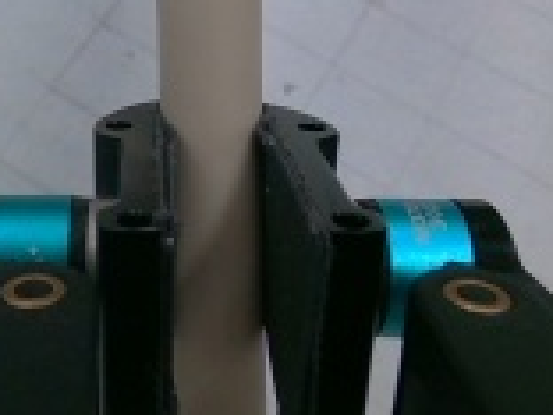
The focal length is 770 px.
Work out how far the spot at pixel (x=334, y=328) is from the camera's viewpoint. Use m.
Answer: 0.077
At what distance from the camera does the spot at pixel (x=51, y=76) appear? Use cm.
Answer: 15.9
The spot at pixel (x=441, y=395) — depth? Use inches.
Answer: 2.7
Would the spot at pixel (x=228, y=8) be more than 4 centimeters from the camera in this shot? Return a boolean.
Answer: True
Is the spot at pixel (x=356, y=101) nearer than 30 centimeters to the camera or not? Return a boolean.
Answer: True
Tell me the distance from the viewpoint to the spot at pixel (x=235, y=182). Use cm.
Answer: 8.9
